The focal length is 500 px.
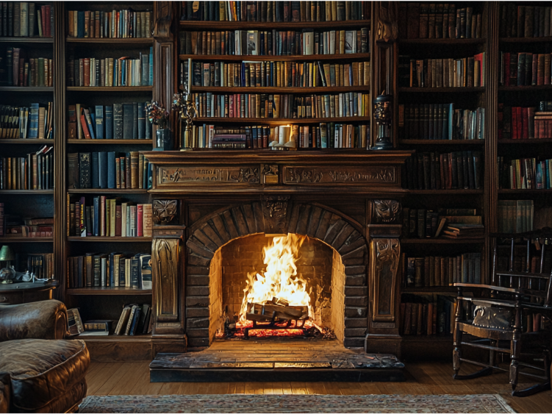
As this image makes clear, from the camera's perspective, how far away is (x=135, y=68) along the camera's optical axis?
382 centimetres

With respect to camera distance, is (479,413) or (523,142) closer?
(479,413)

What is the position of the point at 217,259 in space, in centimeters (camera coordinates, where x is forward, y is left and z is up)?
(397, 46, -42)

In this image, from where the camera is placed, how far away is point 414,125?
3.84 m

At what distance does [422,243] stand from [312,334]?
111 cm

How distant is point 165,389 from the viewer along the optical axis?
10.2 feet

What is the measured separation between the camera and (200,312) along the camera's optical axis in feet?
11.8

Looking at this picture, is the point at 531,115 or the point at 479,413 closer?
the point at 479,413

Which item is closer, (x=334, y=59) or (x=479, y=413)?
(x=479, y=413)

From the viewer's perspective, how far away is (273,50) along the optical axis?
147 inches

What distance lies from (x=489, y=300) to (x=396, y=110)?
4.88 feet

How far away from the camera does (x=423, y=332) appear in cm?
383

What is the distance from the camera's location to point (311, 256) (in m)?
4.16

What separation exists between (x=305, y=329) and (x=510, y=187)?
1.92 m

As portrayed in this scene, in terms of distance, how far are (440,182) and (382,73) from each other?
94cm

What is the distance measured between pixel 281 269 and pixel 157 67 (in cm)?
186

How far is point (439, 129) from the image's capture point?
3.83 metres

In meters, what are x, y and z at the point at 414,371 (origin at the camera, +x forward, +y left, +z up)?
(3.48, -0.96, -1.15)

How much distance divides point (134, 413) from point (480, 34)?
3526mm

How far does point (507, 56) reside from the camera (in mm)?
3779

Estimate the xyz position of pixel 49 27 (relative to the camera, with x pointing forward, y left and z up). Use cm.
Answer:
(383, 173, 137)
